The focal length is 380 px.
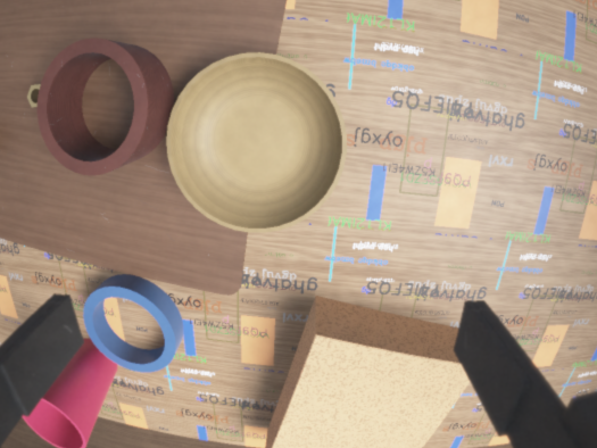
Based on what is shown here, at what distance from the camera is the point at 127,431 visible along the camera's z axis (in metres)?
1.620

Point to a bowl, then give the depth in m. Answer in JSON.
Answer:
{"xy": [256, 142], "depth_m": 0.269}

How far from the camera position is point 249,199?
27.9 cm

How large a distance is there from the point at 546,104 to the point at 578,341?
269 mm

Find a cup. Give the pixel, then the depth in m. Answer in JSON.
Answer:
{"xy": [74, 399], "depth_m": 0.270}

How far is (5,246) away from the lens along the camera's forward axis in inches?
12.60

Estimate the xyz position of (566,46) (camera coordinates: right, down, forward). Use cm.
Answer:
(22.1, -14.8, 23.1)

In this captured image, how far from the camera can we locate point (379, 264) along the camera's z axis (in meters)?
0.304

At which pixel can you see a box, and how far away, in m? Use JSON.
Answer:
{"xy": [362, 396], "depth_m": 0.282}

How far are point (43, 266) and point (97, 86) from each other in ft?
0.633

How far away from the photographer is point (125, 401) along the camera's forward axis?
1.253ft

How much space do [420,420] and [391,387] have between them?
5.6cm

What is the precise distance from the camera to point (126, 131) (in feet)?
0.898

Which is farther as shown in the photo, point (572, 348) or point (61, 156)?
point (572, 348)

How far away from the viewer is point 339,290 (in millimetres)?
314

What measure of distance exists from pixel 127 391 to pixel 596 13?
0.610m

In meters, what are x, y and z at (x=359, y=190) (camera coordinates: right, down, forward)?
(0.047, -0.026, 0.284)

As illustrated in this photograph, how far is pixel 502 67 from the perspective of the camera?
244mm

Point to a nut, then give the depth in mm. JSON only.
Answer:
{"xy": [33, 94], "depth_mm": 258}
